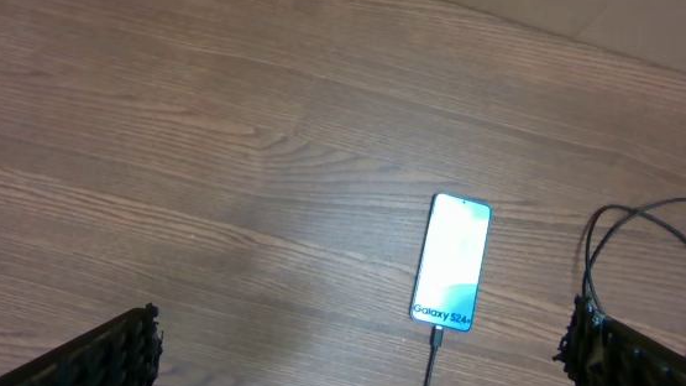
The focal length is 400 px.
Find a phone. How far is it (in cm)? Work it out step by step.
Pixel: (457, 227)
Endpoints: (440, 324), (464, 198)
Size in pixels = √((464 − 440)² + (324 − 198)²) = 128 px
Real size ≈ 15.6 cm
Distance = focal length × real size / size in pixels = 400 × 15.6 / 128 = 48.8 cm
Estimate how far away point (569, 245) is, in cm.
52.1
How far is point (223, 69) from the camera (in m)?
0.51
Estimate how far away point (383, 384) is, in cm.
46.0
